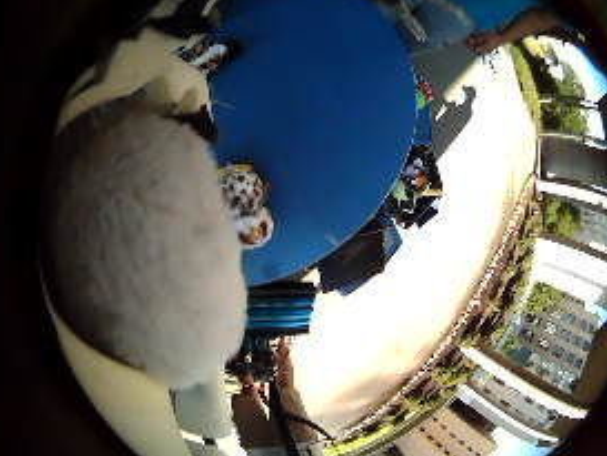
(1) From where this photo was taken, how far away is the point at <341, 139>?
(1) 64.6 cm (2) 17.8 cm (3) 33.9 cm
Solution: (3)
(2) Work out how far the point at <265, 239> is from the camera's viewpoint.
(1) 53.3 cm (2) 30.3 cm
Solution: (2)
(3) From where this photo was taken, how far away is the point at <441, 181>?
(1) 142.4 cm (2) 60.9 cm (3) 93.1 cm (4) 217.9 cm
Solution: (3)
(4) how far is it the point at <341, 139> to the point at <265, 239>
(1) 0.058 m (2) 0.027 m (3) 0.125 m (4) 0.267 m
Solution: (4)
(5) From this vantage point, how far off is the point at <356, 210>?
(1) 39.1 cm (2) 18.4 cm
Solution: (1)
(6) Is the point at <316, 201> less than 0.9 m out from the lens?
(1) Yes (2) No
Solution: (1)
